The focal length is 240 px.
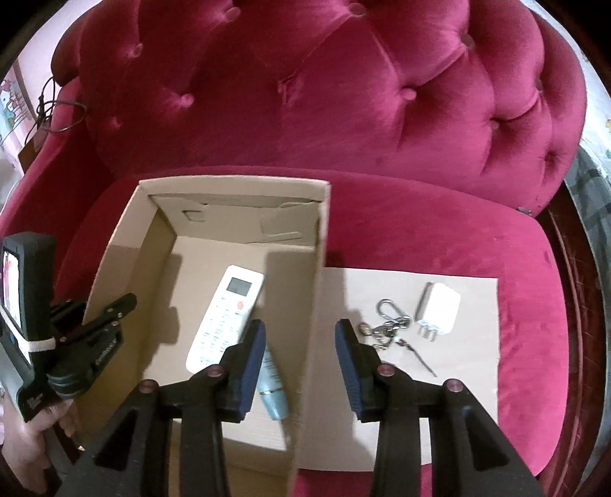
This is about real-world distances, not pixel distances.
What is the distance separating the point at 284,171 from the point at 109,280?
0.313 meters

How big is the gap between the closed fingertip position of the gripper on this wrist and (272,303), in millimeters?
144

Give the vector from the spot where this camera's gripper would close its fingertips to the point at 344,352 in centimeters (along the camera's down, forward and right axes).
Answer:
(0.2, -3.3, 1.8)

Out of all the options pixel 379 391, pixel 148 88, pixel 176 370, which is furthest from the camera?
pixel 148 88

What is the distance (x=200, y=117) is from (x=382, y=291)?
0.389 metres

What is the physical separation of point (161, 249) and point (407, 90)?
0.423 meters

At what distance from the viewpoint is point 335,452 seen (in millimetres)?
196

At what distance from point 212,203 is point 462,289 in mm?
331

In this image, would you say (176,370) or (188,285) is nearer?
(176,370)

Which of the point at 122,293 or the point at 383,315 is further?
the point at 383,315

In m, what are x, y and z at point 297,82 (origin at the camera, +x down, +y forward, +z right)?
(-0.254, 0.258, -0.004)

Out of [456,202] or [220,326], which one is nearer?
[220,326]

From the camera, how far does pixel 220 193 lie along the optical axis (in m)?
0.218

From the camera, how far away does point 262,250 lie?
0.298 metres

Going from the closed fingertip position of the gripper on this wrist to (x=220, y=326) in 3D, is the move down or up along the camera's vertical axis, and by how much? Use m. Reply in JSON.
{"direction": "down", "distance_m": 0.030}

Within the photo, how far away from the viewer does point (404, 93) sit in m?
0.261

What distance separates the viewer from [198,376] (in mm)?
72

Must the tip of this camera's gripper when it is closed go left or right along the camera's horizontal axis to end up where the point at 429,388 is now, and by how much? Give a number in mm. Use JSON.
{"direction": "right", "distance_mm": 46}

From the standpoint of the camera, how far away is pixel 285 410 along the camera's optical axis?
0.658ft

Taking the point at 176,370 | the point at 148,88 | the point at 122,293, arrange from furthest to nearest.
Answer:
the point at 148,88
the point at 176,370
the point at 122,293

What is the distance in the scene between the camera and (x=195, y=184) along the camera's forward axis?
0.212 m

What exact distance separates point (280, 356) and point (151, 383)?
19.0 cm

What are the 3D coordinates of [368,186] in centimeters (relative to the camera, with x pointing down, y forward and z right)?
(-12.4, 35.2, 10.9)

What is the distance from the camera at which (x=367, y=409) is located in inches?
2.54

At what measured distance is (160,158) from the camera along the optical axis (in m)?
0.382

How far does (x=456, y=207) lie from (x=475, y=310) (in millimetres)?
180

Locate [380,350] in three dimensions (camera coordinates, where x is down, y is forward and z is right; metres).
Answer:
(0.097, 0.243, 0.090)
